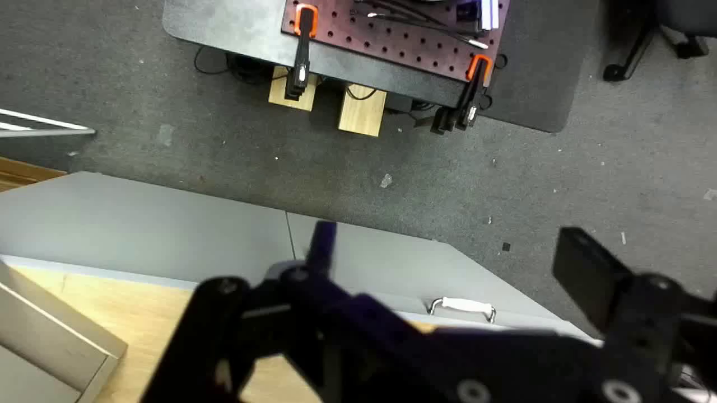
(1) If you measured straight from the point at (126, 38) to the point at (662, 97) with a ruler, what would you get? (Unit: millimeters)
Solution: roughly 2258 millimeters
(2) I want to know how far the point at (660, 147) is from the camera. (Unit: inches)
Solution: roughly 75.7 inches
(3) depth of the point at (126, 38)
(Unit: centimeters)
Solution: roughly 145.1 centimeters
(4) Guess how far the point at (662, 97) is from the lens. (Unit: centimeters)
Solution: roughly 188.8 centimeters
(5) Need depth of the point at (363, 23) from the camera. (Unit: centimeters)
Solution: roughly 67.2 centimeters
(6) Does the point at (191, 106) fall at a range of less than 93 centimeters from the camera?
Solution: no
